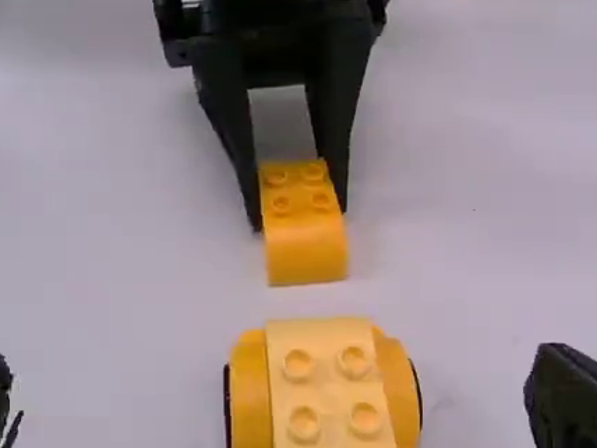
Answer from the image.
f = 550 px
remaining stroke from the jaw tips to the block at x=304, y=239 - 11.5 centimeters
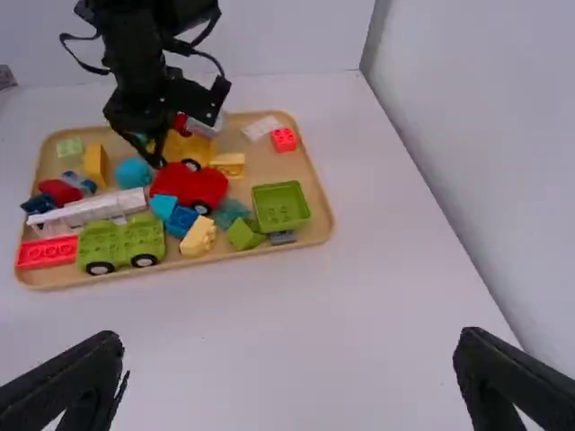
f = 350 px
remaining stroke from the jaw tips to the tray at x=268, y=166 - 44.0 centimeters
